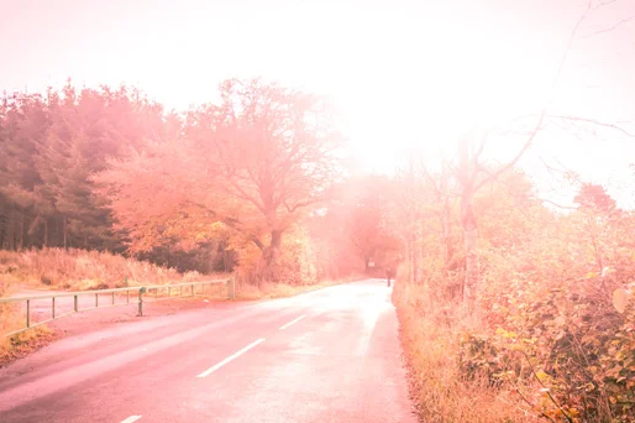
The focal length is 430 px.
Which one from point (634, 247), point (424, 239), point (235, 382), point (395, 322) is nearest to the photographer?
point (634, 247)

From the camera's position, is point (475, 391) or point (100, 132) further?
point (100, 132)

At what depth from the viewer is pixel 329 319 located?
15248 mm

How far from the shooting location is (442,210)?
2045 cm

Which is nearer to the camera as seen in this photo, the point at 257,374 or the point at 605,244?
the point at 605,244

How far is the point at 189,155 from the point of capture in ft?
81.3

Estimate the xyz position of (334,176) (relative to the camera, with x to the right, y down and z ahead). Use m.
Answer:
(1.02, -2.15, 26.51)

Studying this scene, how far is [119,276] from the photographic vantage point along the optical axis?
24.0 metres

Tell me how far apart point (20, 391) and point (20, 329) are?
4.54m

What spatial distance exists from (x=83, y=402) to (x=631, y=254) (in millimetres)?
6879

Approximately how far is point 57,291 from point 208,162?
1006 cm

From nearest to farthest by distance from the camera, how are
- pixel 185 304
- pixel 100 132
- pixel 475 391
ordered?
pixel 475 391, pixel 185 304, pixel 100 132

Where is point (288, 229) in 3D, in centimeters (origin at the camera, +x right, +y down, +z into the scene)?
(-198, 123, 2950)

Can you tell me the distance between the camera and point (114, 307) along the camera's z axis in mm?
17211

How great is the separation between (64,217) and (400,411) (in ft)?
161

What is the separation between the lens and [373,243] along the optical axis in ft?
241

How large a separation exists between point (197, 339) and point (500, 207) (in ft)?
50.9

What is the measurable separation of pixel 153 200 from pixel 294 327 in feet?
44.8

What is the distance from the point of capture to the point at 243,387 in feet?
22.5

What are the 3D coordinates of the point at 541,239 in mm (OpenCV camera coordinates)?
(4136, 515, 7939)

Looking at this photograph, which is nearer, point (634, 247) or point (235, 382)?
point (634, 247)

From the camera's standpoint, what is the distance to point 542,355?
453 centimetres

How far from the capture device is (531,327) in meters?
5.16
